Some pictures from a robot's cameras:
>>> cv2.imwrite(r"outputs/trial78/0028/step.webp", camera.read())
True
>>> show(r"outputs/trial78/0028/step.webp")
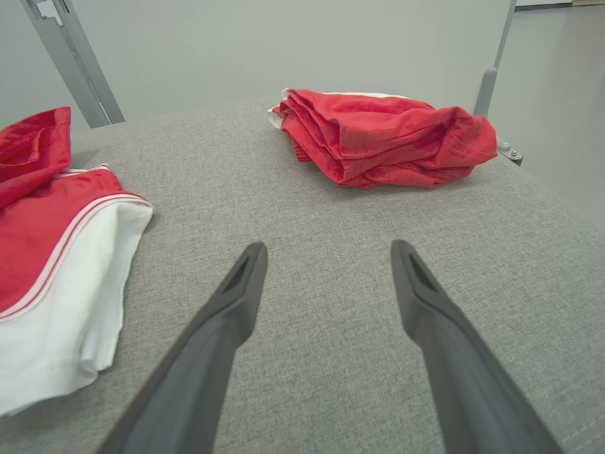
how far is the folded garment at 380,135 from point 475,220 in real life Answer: about 3.8 inches
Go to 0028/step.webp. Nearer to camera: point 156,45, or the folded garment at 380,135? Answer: the folded garment at 380,135
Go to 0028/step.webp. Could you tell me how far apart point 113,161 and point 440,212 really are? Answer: about 12.2 inches
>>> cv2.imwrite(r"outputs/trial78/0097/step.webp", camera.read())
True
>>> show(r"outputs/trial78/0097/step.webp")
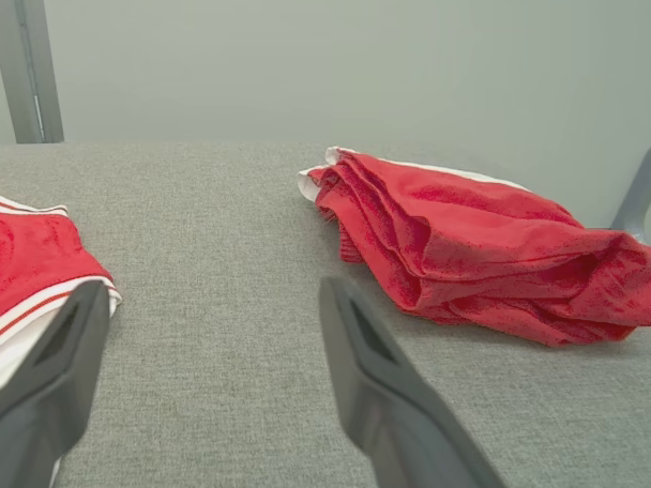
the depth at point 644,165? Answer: about 39.8 inches
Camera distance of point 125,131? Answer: about 30.1 inches
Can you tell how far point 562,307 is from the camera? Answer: about 11.3 inches
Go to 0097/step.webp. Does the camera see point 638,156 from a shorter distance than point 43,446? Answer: no
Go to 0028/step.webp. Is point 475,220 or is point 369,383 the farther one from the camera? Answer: point 475,220
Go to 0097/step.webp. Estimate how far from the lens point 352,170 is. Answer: about 12.6 inches
